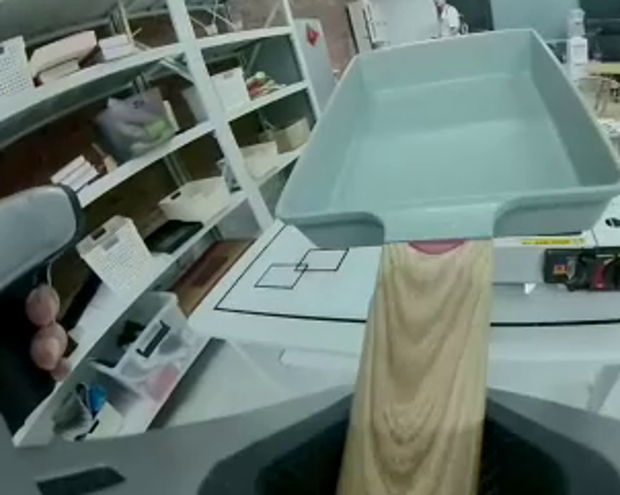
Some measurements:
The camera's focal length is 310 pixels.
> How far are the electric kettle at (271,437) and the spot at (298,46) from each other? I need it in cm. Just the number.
Not in the image
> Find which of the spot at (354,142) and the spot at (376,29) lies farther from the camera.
spot at (376,29)
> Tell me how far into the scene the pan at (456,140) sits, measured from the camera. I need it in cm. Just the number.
15.3
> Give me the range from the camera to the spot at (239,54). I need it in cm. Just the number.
249.9
